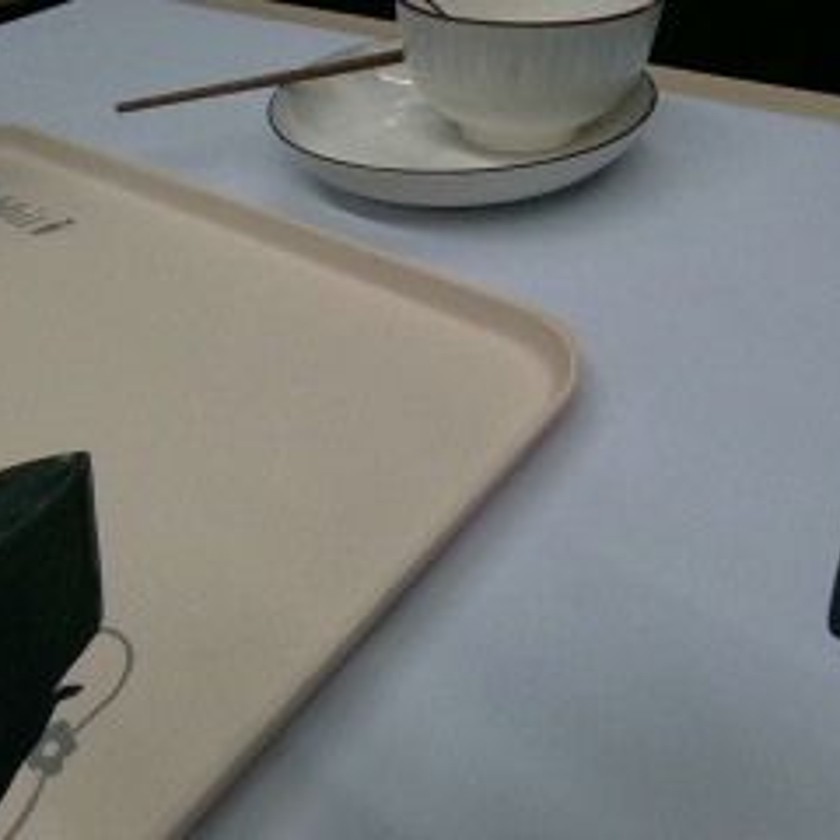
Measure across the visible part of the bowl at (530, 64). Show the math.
True span ≈ 9.4 cm
Edge pixels: (414, 77), (635, 77)
Span in pixels = 635 - 414 = 221 px
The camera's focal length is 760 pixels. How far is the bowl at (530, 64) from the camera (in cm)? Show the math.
Distance from the camera = focal length × true span / span in pixels = 760 × 9.4 / 221 = 32.3 cm
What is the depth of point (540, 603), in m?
0.190
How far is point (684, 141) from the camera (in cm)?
36.1
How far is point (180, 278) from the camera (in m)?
0.304
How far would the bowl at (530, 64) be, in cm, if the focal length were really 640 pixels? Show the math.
Distance from the camera = focal length × true span / span in pixels = 640 × 9.4 / 221 = 27.2 cm
